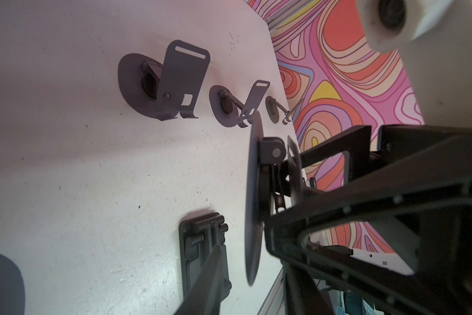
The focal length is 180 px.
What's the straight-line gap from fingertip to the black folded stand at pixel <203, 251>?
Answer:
167 mm
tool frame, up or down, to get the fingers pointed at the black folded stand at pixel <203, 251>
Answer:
down
